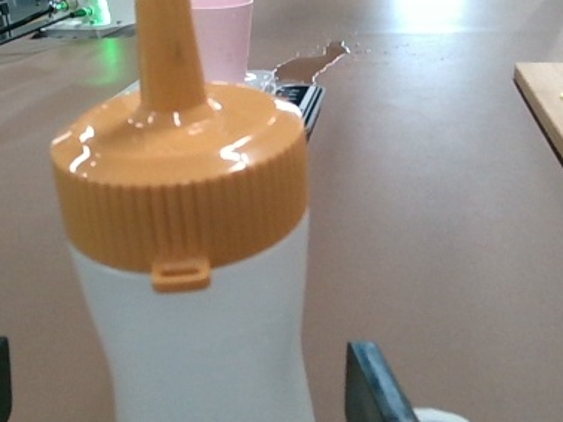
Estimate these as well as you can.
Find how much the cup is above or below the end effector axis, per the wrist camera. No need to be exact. up by 13 cm
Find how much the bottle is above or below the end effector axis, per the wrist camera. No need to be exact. up by 6 cm
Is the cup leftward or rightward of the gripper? right
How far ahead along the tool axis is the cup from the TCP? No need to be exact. 38 cm
